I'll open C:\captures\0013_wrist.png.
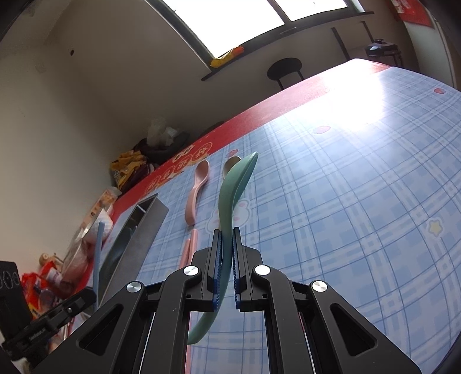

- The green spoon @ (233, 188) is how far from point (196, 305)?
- Approx. 3.0 in
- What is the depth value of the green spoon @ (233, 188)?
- Approx. 4.7 in
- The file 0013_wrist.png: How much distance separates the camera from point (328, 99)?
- Approx. 11.5 in
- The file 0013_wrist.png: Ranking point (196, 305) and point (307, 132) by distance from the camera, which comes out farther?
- Point (307, 132)
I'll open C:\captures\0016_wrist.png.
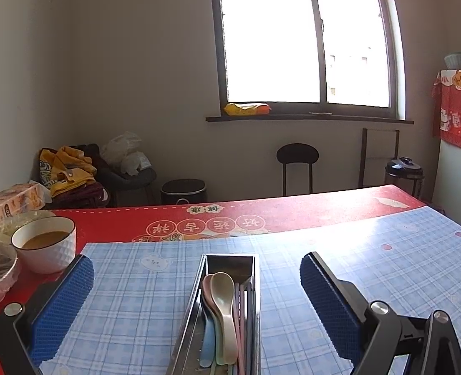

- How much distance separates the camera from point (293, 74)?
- Approx. 59.3 in
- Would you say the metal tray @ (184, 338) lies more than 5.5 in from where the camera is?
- Yes
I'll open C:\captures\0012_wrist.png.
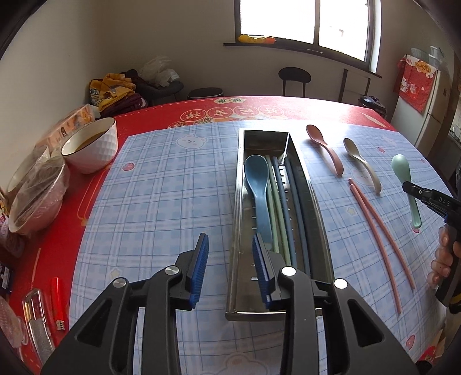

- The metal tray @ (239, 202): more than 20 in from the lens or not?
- No
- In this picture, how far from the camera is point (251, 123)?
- Approx. 15.7 in
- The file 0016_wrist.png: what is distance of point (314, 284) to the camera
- Approx. 3.9 in
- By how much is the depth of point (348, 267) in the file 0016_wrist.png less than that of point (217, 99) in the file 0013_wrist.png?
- 29.2 in
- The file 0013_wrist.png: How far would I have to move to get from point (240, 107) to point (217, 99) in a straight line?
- Approx. 6.6 in
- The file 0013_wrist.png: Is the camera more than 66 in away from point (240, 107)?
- No
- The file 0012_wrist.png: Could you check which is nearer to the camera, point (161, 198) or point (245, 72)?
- Point (161, 198)
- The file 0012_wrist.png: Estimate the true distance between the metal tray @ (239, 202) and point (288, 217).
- Approx. 2.8 in
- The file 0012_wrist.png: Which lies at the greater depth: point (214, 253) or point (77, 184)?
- Point (77, 184)
